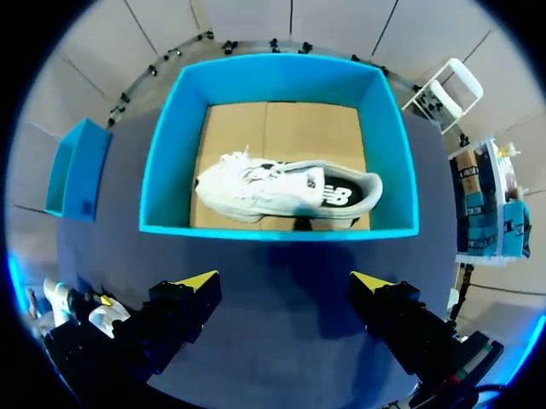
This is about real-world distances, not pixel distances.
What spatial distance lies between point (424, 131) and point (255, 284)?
0.582m

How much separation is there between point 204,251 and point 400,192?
14.01 inches

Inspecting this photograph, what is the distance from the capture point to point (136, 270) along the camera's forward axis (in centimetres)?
30.7

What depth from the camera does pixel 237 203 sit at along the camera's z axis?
0.828 feet

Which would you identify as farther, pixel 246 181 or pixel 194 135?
pixel 194 135

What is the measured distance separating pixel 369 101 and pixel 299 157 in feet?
0.630

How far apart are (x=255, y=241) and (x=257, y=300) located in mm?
115

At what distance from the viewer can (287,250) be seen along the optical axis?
32.1cm

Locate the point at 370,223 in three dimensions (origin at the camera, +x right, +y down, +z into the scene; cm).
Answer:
(16.7, 2.8, 32.3)

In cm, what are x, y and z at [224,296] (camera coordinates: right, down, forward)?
(-11.8, 16.9, 30.8)

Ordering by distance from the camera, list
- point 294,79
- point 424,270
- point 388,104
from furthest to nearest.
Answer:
point 424,270 > point 294,79 > point 388,104

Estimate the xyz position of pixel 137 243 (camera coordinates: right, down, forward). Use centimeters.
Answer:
(-35.0, 8.0, 31.6)

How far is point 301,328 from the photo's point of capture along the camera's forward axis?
30.1 cm

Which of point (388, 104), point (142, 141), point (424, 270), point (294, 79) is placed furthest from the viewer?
point (142, 141)

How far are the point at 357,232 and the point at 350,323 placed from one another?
0.813 feet

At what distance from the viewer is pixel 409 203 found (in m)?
0.203

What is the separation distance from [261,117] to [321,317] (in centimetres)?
43.2

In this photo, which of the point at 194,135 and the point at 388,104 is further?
the point at 194,135

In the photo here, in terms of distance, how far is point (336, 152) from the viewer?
342 millimetres

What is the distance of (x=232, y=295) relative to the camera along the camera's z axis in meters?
0.308

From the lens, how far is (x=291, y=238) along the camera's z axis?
18.6 cm

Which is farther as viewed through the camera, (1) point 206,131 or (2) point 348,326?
(1) point 206,131

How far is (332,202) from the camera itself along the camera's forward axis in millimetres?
287
